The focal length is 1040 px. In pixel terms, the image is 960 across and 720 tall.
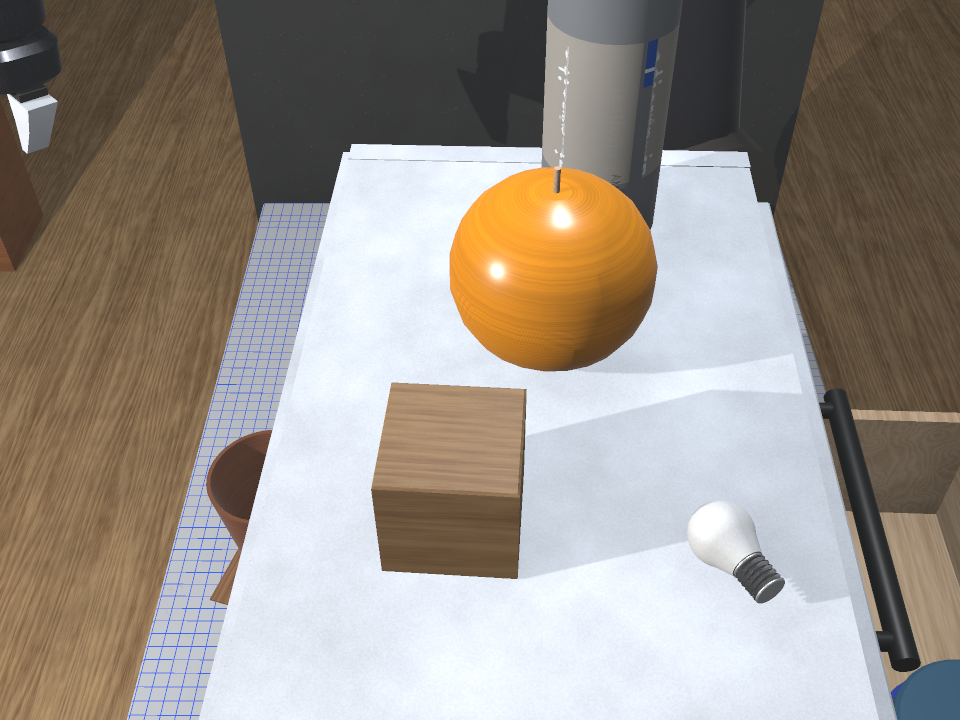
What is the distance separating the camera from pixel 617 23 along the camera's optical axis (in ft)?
1.288

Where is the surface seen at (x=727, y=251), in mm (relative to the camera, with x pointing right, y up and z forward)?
(113, 50, 476)

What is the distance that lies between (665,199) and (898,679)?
319mm

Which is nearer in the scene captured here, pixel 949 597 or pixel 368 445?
pixel 368 445

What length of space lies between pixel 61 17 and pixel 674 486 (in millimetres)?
2967

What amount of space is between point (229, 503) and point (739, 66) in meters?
0.530

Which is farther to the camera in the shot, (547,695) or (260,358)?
(260,358)

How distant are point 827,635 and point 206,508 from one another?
25.27 inches

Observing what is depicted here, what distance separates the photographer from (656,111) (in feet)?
1.403

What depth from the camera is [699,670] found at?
0.328 m

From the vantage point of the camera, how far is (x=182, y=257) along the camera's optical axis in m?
2.132

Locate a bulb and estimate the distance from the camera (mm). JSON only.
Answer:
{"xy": [733, 547], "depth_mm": 339}

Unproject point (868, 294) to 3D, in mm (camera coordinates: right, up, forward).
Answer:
(759, 128, 2032)

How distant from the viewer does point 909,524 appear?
67.9 centimetres

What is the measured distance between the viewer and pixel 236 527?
0.761 metres

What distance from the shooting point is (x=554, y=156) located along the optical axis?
17.65 inches

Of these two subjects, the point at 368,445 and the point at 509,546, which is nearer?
the point at 509,546

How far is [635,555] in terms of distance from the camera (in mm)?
359
